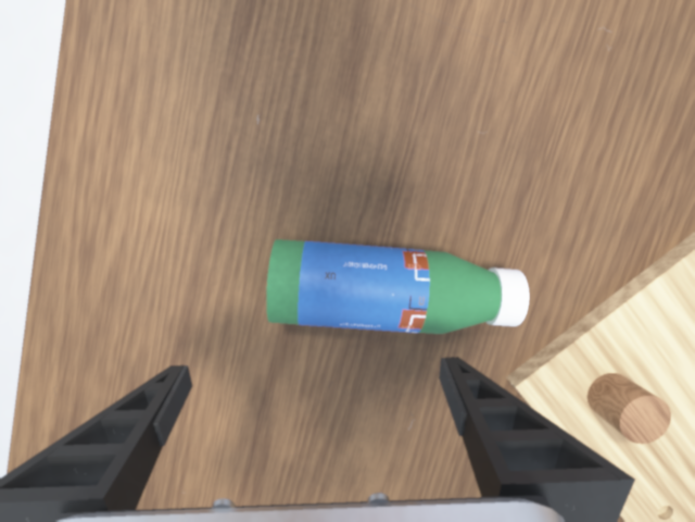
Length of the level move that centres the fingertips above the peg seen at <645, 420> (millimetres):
175
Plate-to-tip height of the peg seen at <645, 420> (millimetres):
27
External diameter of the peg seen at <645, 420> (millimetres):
27
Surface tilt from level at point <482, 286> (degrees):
34
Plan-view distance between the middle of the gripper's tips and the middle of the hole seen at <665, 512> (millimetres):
248
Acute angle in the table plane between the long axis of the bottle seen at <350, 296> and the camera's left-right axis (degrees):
5
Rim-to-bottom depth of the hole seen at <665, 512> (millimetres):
4
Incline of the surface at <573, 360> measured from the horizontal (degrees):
0
